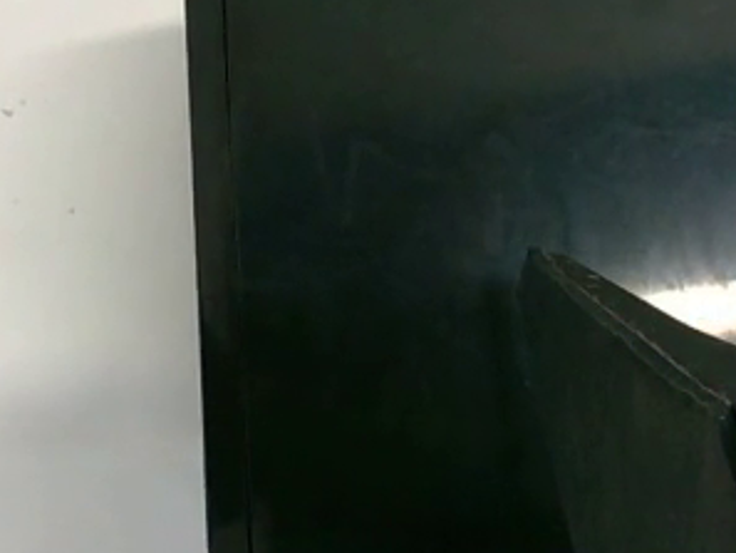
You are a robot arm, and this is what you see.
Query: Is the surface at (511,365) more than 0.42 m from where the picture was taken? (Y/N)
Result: N
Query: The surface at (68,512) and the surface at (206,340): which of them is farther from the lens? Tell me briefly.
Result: I think the surface at (68,512).
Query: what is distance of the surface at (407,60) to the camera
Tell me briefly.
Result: Close to 0.184 m.
